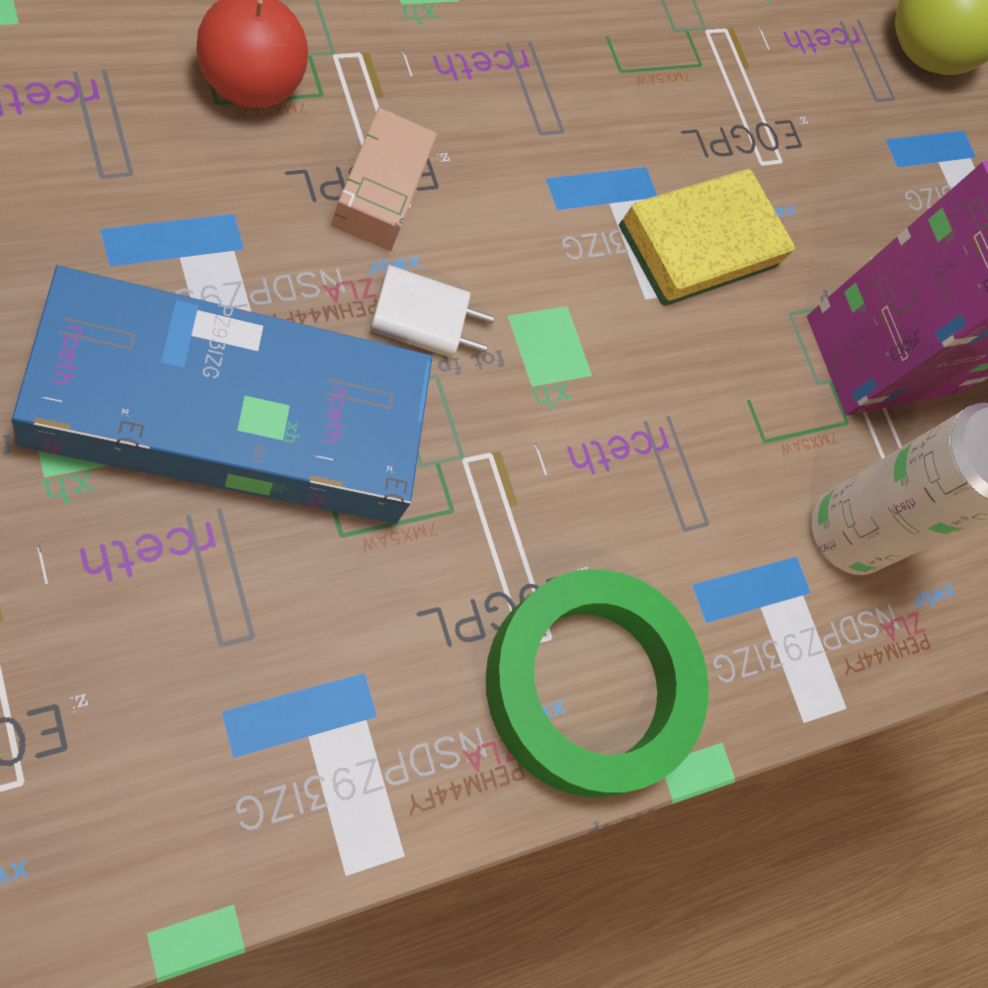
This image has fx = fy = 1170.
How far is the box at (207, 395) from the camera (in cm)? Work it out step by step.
True span ~ 18.6 cm
Edge pixels: (30, 354), (419, 445)
Apparent span = sqrt((419 - 30)**2 + (445 - 354)**2) = 400 px
Depth = focal length * true span / apparent span = 1170 * 18.6 / 400 = 54.4 cm
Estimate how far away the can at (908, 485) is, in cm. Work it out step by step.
True span ~ 5.1 cm
Edge pixels: (890, 454), (942, 541)
Apparent span = sqrt((942 - 890)**2 + (541 - 454)**2) = 101 px
Depth = focal length * true span / apparent span = 1170 * 5.1 / 101 = 59.1 cm
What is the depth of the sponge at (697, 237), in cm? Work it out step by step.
True span ~ 9.3 cm
Edge pixels: (636, 259), (773, 211)
Apparent span = sqrt((773 - 636)**2 + (259 - 211)**2) = 145 px
Depth = focal length * true span / apparent span = 1170 * 9.3 / 145 = 75.0 cm
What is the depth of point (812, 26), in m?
0.813
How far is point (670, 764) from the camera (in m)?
0.577
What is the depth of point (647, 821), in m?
1.391
